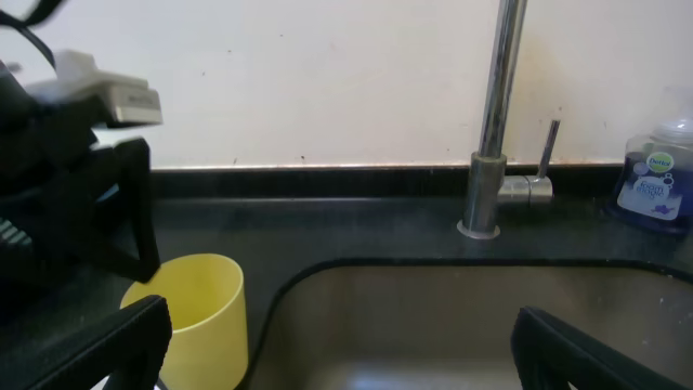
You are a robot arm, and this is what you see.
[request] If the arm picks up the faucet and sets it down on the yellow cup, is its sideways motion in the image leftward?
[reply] Yes
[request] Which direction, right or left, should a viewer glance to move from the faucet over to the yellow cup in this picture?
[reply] Left
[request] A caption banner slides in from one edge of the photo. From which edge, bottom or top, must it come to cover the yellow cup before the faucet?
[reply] Bottom
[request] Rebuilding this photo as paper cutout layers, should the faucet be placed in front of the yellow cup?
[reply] No
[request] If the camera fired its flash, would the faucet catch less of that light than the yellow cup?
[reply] Yes
